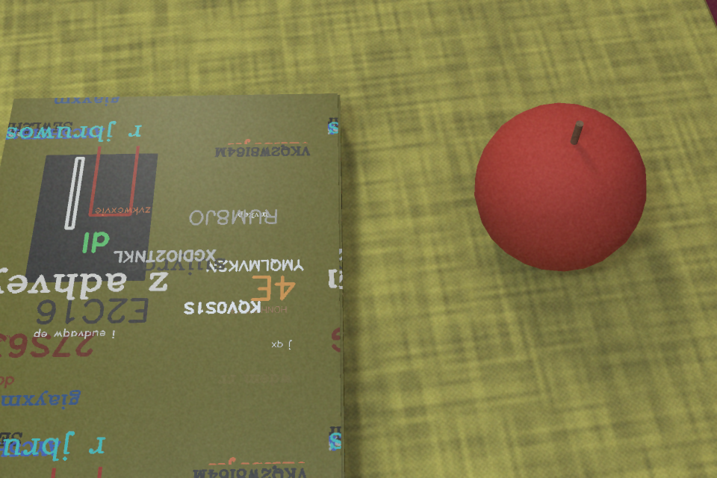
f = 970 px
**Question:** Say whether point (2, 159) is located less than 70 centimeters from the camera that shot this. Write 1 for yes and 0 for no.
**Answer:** 1

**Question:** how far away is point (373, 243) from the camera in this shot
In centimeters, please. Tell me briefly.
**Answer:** From the lens, point (373, 243) is about 37.1 centimeters away.

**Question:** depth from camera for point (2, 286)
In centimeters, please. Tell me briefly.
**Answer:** The z-distance from the camera to point (2, 286) is 33.9 centimeters.

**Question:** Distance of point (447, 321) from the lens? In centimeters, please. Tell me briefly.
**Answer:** Measured from the camera, point (447, 321) is 35.4 centimeters away.

